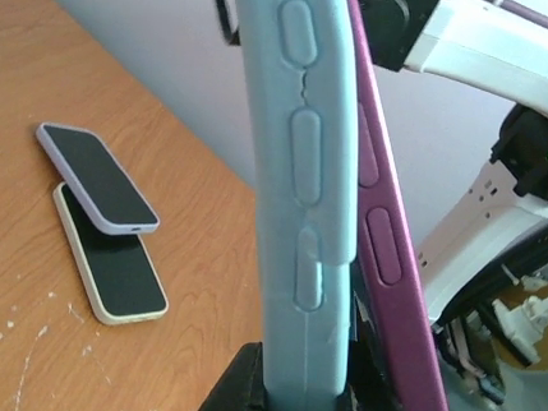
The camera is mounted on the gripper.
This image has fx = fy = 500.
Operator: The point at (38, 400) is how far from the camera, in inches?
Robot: 13.8 in
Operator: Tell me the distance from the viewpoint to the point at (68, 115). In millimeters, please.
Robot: 575 mm
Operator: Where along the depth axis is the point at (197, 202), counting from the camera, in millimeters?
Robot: 668 mm
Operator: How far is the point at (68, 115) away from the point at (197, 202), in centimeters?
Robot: 19.1 cm
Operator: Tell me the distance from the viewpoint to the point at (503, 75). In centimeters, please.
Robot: 34.1 cm
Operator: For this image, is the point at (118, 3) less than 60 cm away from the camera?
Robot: no
